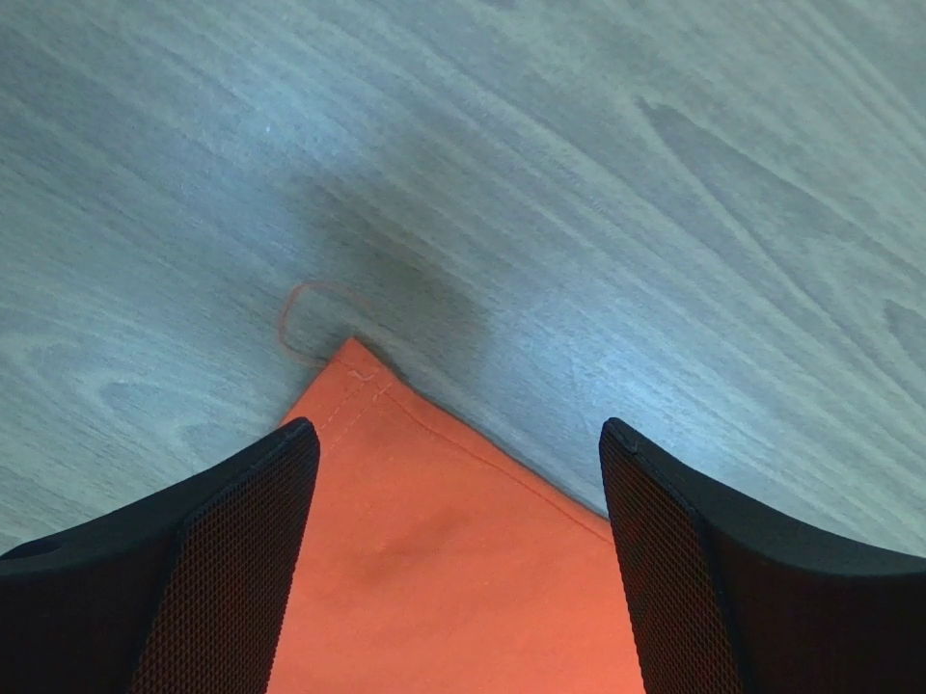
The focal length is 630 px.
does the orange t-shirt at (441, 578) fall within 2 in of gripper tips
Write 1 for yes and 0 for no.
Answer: 0
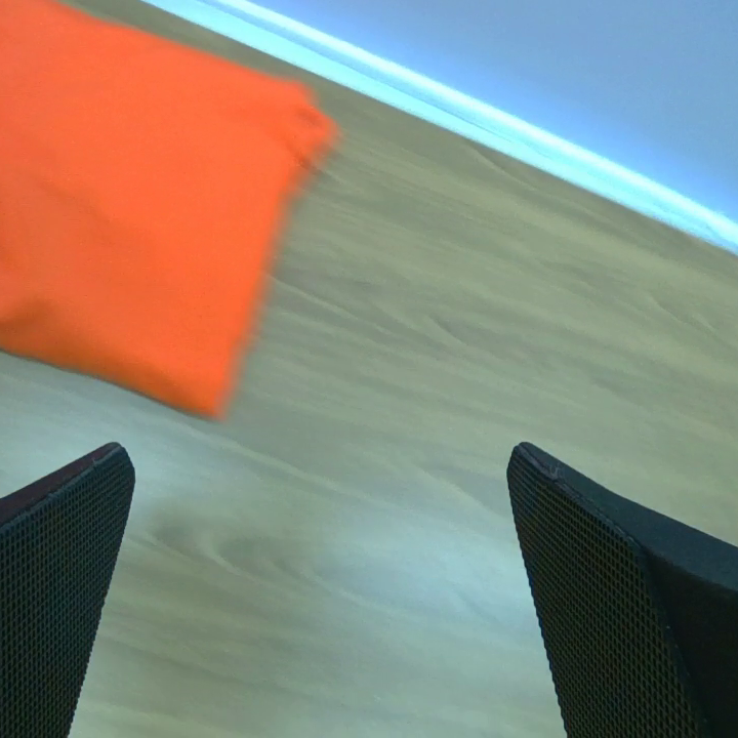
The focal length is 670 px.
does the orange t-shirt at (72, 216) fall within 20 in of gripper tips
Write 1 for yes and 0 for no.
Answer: 1
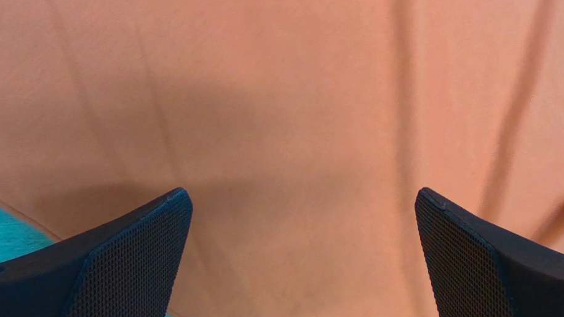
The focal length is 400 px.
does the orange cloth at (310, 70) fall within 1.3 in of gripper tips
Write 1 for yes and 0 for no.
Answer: 0
